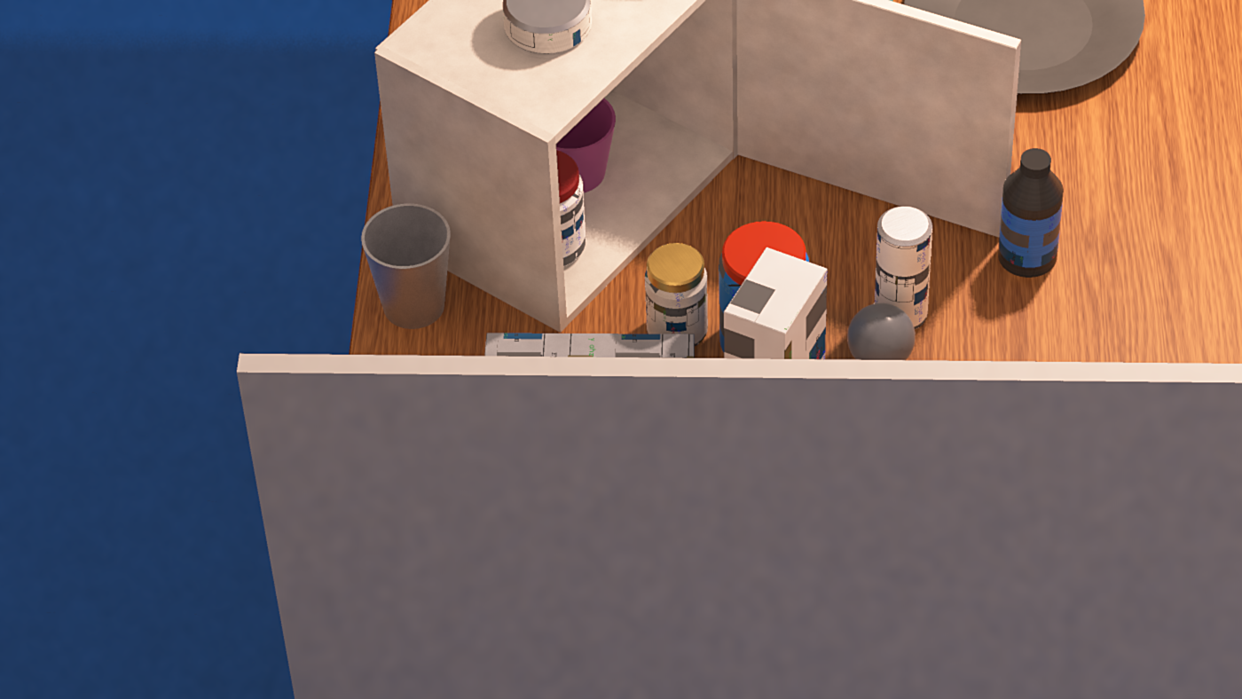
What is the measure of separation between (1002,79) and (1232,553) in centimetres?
61.2

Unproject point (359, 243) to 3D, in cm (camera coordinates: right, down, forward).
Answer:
(-36.6, -14.8, 476.0)

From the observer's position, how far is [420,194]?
339.2cm

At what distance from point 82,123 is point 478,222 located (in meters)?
1.71

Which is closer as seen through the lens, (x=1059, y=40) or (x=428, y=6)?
(x=428, y=6)

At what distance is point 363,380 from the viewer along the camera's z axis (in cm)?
276.4

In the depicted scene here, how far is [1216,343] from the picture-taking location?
3.36 meters

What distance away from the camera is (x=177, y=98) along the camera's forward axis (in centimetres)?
496.3

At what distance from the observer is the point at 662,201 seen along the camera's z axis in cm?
349.2

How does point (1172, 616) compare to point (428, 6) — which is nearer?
point (1172, 616)

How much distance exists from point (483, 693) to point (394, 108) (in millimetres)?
602

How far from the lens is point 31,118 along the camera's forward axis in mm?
4944

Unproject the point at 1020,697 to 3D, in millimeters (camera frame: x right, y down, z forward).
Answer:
(360, 314, 3060)

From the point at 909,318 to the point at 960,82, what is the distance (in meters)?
0.24

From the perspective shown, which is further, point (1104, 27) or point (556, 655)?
point (1104, 27)

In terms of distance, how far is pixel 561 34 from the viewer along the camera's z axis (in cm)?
324.8

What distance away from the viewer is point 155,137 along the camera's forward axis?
16.109ft
